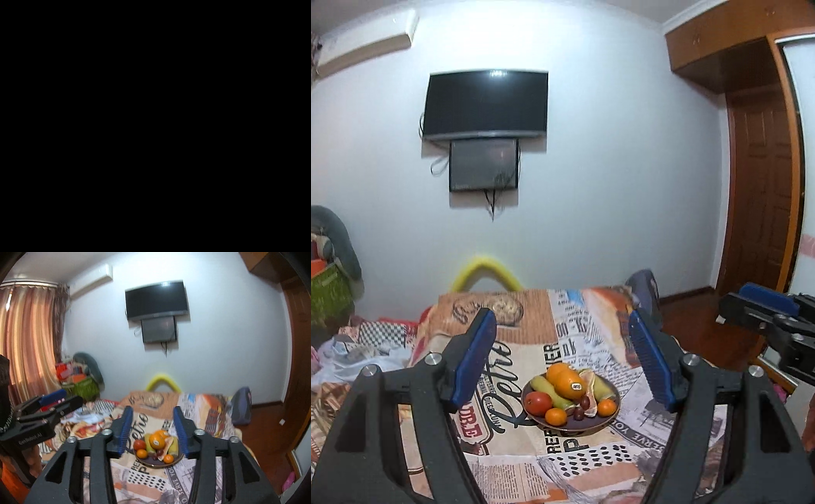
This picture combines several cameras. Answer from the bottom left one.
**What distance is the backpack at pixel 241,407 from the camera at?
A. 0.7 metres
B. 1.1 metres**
B.

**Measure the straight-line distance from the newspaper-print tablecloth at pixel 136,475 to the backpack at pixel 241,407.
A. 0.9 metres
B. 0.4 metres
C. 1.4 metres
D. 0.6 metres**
C.

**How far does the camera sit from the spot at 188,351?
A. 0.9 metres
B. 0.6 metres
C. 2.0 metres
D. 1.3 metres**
D.

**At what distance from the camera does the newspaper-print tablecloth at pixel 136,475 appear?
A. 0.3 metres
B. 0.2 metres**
A.

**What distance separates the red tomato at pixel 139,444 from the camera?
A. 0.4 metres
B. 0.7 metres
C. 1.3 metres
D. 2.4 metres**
A.

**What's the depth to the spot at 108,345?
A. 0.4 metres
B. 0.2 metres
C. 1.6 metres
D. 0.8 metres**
C.

